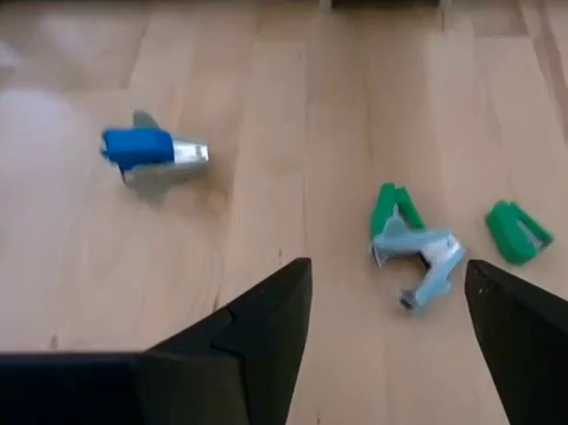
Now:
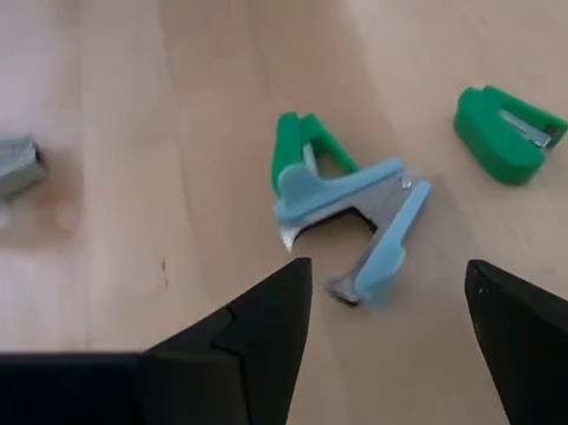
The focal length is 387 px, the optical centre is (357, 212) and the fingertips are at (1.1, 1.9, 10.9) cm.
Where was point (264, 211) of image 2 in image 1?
[355, 238]
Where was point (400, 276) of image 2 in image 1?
[447, 298]
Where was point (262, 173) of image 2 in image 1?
[357, 215]
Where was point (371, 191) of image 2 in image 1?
[432, 243]
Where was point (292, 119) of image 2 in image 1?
[391, 187]
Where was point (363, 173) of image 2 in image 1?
[428, 231]
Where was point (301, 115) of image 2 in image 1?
[397, 186]
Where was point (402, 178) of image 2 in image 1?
[450, 241]
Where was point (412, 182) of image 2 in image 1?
[456, 245]
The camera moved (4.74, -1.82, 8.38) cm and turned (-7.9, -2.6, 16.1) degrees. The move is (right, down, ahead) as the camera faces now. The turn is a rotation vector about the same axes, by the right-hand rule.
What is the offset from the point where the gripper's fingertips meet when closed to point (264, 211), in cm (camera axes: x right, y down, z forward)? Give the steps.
In image 1: (355, 238)
Lens distortion: small
Without the rotation = (355, 238) rotated by (7.9, 2.6, -16.1) degrees = (372, 182)
Parallax in x = 372 - 264 = 108 px
Pixels from centre = 372 - 357 = 15 px
Depth = (focal length × move right - pixels from centre × move ahead) / parallax = (387 × 4.74 - 15 × 8.38) / 108 = (1834.38 - 125.7) / 108 = 1708.68 / 108 = 15.8 cm
Right of the camera = (x - centre x) × depth / focal length = (264 - 357) × 15.8 / 387 = -3.8 cm
Down from the camera = (y - centre y) × depth / focal length = (211 - 212) × 15.8 / 387 = 0.0 cm
From the fingertips = (right, down, depth) - fingertips = (-3.8, 0.0, 15.8) - (1.1, 1.9, 10.9) = (-4.9, -1.9, 4.9) cm
If I closed now, would that point be between the fingertips? no
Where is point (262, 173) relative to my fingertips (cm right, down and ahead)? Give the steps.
In image 1: (357, 215)
Lens distortion: small
Without the rotation = (357, 215) rotated by (7.9, 2.6, -16.1) degrees = (368, 159)
Parallax in x = 368 - 262 = 106 px
Pixels from centre = 368 - 357 = 11 px
Depth = (focal length × move right - pixels from centre × move ahead) / parallax = (387 × 4.74 - 11 × 8.38) / 106 = (1834.38 - 92.18) / 106 = 1742.2 / 106 = 16.4 cm
Right of the camera = (x - centre x) × depth / focal length = (262 - 357) × 16.4 / 387 = -4.0 cm
Down from the camera = (y - centre y) × depth / focal length = (173 - 212) × 16.4 / 387 = -1.7 cm
From the fingertips = (right, down, depth) - fingertips = (-4.0, -1.7, 16.4) - (1.1, 1.9, 10.9) = (-5.1, -3.6, 5.5) cm
If I closed now, would that point be between the fingertips? no
